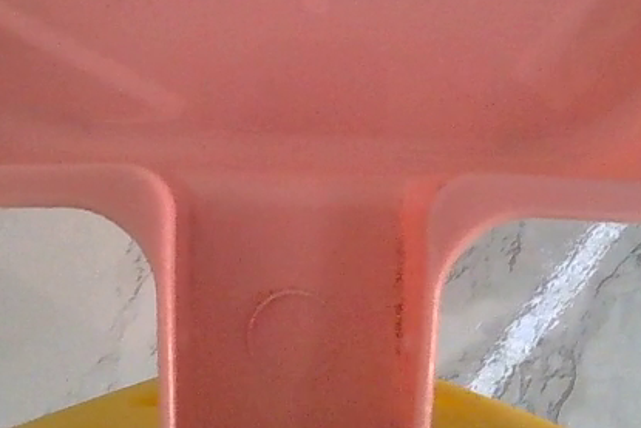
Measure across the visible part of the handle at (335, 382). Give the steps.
True span: about 2.6 cm
Endpoints: (162, 382), (430, 382)
Span in the image = 430 - 162 = 268 px
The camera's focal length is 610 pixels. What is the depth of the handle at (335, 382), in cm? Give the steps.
Depth = focal length * true span / span in the image = 610 * 2.6 / 268 = 5.9 cm
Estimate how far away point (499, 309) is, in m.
0.20
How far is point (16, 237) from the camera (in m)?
0.21
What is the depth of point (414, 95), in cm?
9.2
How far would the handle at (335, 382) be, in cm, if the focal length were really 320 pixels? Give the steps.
Depth = focal length * true span / span in the image = 320 * 2.6 / 268 = 3.1 cm
